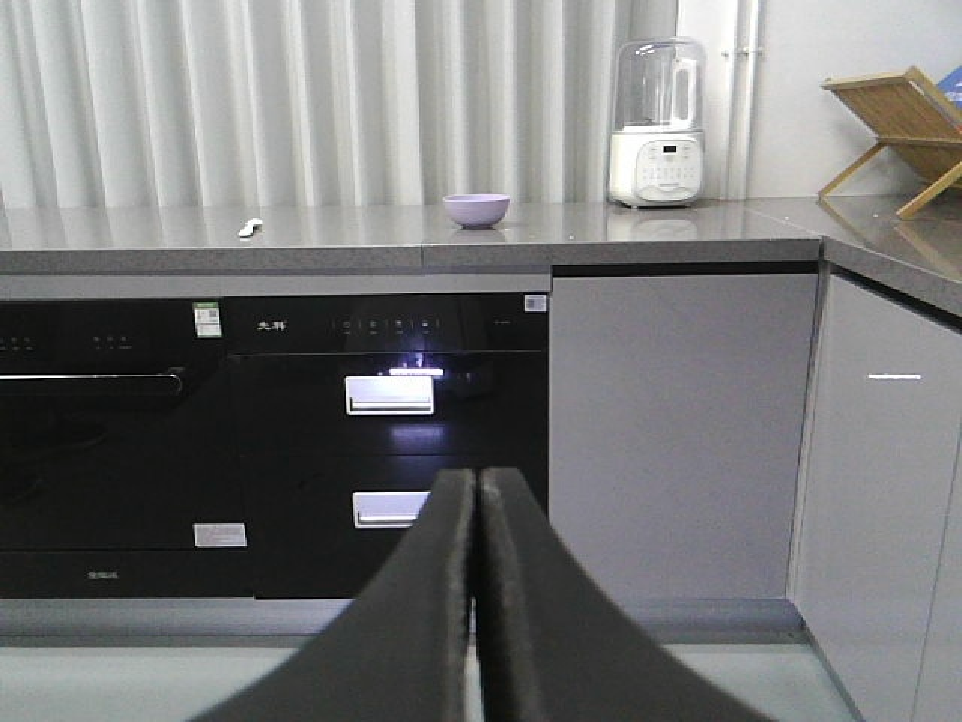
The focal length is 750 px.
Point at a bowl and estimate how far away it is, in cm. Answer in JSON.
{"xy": [477, 211], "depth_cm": 139.9}
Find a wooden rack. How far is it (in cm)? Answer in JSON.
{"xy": [902, 127], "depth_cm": 156.9}
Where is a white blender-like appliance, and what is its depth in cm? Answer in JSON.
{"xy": [657, 127], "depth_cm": 165.7}
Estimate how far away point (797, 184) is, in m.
1.831
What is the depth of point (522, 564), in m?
0.087
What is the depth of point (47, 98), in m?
1.853
